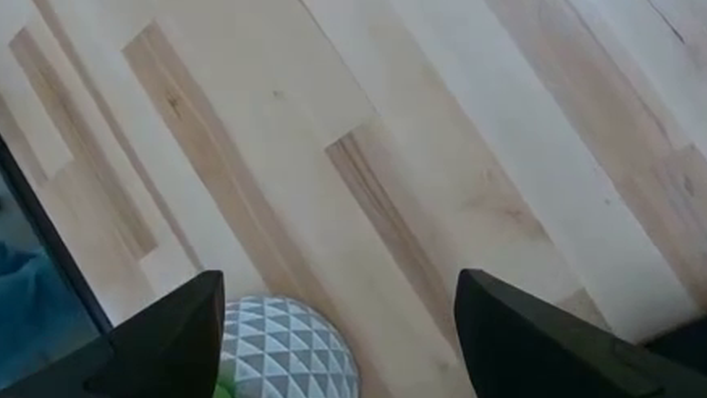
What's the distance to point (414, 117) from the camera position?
13.2 inches
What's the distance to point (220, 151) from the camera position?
14.6 inches
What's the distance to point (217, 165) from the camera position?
14.6 inches
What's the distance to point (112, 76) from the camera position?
15.2 inches
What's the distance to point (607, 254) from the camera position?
12.6 inches
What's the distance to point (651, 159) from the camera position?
12.1 inches
